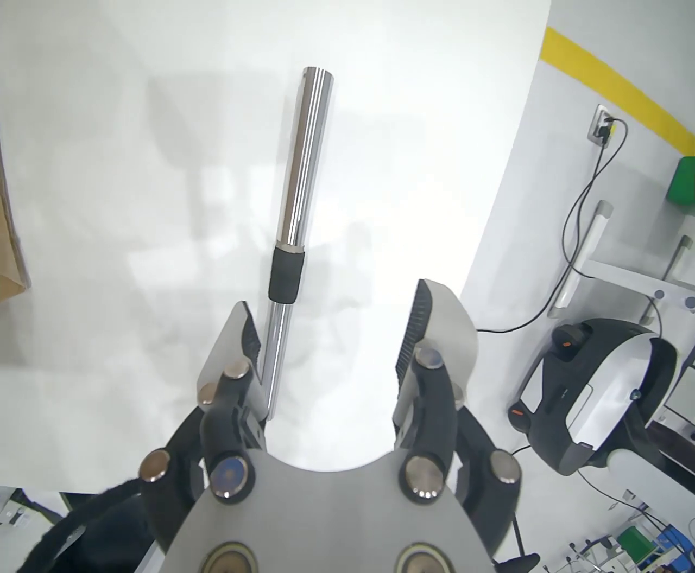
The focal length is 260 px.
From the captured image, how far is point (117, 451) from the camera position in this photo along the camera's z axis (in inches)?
8.01

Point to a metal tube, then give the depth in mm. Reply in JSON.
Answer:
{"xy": [302, 163], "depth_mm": 137}

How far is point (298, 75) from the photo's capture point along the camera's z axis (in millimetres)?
132

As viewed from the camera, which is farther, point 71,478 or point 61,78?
point 71,478

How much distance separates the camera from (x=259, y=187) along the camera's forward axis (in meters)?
0.151

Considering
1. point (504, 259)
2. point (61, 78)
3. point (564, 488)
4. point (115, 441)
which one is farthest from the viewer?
point (564, 488)

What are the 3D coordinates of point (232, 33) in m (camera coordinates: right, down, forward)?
(-0.050, -0.131, 0.120)

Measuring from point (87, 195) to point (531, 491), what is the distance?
6.888 ft

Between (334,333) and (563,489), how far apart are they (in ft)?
7.002

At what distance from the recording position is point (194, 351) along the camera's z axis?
0.602 feet

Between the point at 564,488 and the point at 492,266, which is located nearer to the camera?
the point at 492,266

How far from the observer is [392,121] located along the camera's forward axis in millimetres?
147

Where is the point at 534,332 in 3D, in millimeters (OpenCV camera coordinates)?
(833, 167, 1030)

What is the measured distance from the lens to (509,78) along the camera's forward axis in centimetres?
14.6

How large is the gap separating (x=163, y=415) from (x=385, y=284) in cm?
19.1

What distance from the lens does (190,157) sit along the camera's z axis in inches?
5.48

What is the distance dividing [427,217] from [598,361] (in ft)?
3.792

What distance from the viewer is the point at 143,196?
14.3cm
